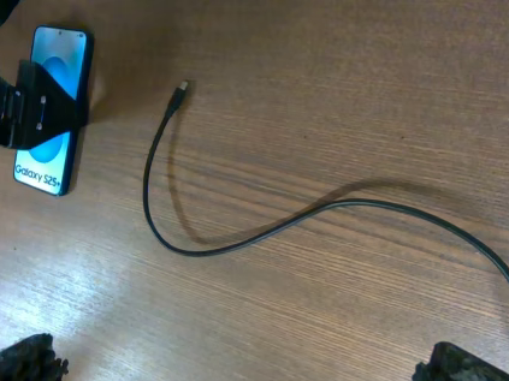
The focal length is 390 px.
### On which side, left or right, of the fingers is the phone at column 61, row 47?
left

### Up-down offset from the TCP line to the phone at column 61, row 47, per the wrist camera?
up by 6.3 cm

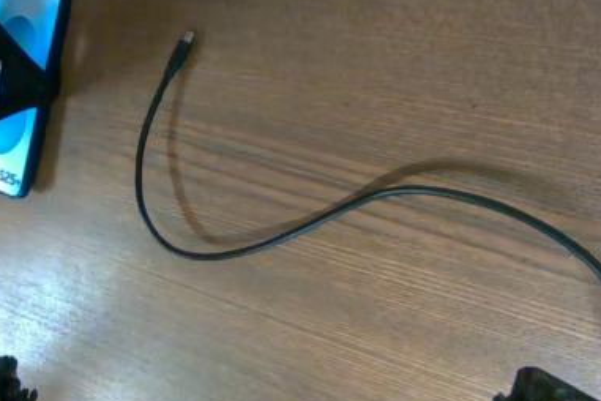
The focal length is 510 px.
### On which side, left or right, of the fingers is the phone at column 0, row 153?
left

